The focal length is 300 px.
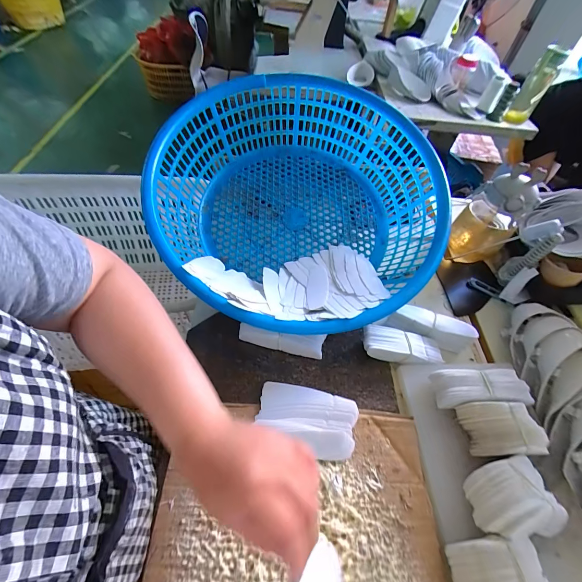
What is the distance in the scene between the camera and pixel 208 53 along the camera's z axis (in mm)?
2284

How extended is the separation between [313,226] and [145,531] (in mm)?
549

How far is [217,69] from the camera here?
6.964ft

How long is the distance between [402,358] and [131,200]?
0.90 meters

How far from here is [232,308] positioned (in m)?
0.43

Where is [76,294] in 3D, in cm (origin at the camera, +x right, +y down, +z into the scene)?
(-19.1, 0.3, 26.9)

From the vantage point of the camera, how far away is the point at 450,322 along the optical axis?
21.11 inches

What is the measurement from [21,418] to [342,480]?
14.15 inches

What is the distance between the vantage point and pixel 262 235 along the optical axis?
0.63 metres

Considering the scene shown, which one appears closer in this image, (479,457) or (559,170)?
(479,457)

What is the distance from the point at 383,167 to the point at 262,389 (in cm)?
54.1

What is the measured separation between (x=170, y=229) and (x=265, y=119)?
0.36 meters

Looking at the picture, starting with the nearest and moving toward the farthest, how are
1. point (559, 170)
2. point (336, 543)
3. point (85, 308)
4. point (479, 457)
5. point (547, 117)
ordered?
point (85, 308), point (336, 543), point (479, 457), point (547, 117), point (559, 170)

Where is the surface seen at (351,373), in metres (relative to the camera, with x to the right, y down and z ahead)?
(0.099, 0.135, 0.494)

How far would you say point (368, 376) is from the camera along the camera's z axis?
49.2 centimetres

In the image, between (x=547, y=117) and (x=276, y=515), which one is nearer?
(x=276, y=515)

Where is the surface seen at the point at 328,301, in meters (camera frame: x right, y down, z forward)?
(0.061, 0.017, 0.496)

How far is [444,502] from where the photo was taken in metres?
0.39

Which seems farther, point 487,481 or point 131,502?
point 487,481

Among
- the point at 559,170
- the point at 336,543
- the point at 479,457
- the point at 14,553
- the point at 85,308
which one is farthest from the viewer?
the point at 559,170

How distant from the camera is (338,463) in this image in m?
0.41

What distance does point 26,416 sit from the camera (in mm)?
183

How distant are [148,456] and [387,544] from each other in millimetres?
312
